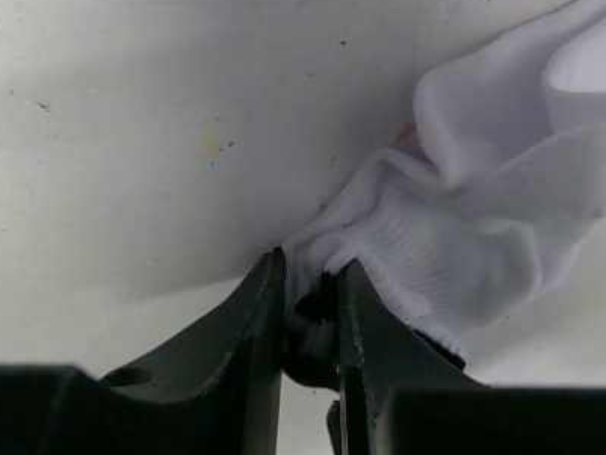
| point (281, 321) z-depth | 0.131 metres. |
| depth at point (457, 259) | 0.166 metres. |
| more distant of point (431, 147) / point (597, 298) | Point (597, 298). |
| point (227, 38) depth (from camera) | 0.113 metres. |
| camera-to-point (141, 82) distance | 0.112 metres. |
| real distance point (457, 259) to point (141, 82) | 0.099 metres. |
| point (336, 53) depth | 0.122 metres. |
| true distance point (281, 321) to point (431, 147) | 0.055 metres. |
